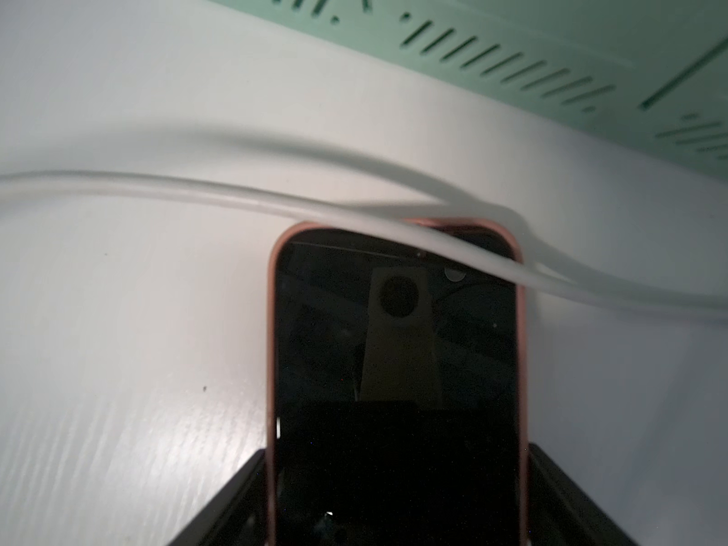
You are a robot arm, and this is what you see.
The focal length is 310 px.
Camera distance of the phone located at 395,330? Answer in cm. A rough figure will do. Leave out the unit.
8

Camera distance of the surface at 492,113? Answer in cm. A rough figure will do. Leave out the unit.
10

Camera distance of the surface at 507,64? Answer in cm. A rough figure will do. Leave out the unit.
8

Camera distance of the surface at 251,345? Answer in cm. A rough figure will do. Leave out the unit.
10

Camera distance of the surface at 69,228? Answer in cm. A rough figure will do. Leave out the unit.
11

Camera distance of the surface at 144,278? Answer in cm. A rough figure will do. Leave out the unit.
11

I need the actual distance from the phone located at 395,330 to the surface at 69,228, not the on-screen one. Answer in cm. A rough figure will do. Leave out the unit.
11

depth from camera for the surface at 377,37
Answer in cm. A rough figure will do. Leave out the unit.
9

